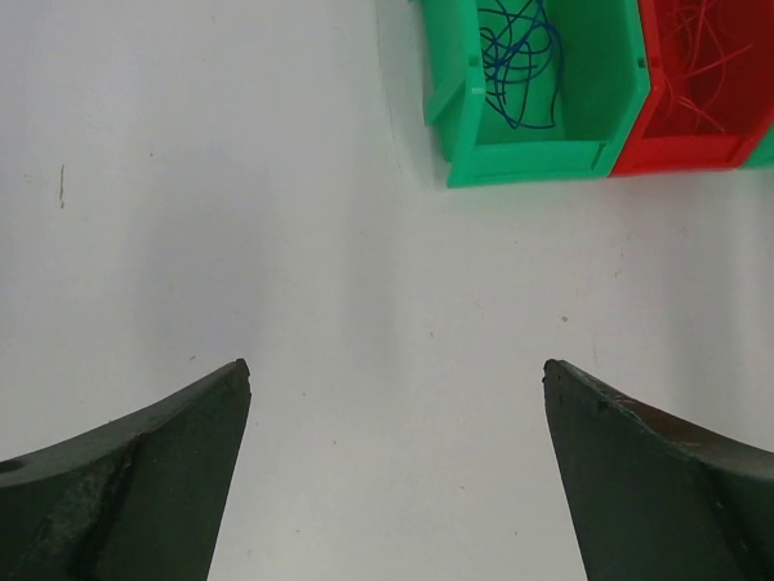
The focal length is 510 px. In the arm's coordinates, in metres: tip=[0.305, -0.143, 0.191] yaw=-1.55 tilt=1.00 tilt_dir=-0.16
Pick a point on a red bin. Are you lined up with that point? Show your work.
Red bin: pixel (680, 154)
Going straight down, the gripper lands at: (323, 367)
Offset right in the image ≈ 0.249 m
Offset up in the image ≈ 0.151 m
Image right, in the arm's axes = (cos(yaw), sin(yaw)) = (cos(-1.55), sin(-1.55)) = (0.021, -1.000)
Image up, in the arm's axes = (-sin(yaw), cos(yaw)) = (1.000, 0.021)
Move = offset right * image right + offset up * image up = 0.249 * (0.021, -1.000) + 0.151 * (1.000, 0.021) = (0.156, -0.246) m
Target = tip + move = (0.305, -0.143) + (0.156, -0.246) = (0.461, -0.389) m
Distance to move = sqrt(0.156^2 + (-0.246)^2) = 0.291 m
Lined up (within 0.02 m)? 0.291 >= 0.02, so no
